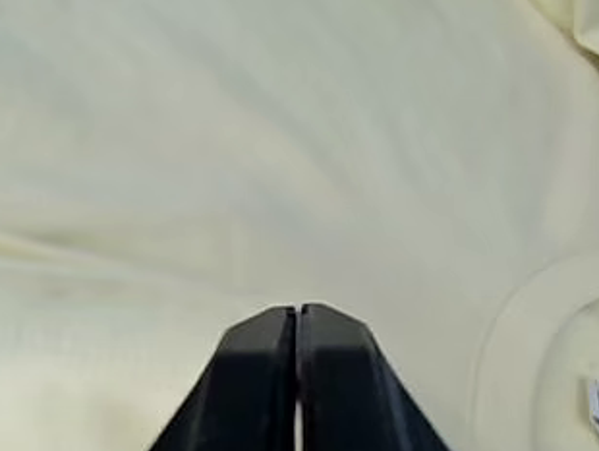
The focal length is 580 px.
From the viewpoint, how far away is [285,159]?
192 mm

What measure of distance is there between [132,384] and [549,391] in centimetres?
11.0

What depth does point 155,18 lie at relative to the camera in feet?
0.687

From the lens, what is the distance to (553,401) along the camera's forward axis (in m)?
0.152

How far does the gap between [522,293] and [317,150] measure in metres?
0.080

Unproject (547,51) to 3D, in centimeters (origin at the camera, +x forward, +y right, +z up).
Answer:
(25.6, 10.6, 7.3)

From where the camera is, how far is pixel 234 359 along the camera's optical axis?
74mm

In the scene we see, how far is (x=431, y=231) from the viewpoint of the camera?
0.594 feet

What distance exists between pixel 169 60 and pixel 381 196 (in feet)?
0.263

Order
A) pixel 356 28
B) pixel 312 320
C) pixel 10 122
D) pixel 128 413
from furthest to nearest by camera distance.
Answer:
pixel 356 28
pixel 10 122
pixel 128 413
pixel 312 320

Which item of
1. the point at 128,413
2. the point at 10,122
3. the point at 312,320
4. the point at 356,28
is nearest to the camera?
the point at 312,320

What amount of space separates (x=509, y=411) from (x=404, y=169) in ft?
0.293

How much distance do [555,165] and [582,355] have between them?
7.7 cm

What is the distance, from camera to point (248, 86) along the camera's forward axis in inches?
8.05

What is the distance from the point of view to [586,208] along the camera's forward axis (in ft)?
0.661

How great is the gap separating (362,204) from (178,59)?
0.075 m

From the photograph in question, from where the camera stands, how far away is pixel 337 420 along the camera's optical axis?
0.064 meters

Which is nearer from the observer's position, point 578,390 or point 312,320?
point 312,320

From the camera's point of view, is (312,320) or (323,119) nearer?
(312,320)

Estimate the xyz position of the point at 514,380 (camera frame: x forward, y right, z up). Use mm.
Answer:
(153, 60, -42)

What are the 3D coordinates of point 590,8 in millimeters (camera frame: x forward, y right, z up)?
(258, 124, 91)

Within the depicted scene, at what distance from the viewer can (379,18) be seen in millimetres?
245

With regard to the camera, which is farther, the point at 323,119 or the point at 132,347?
the point at 323,119
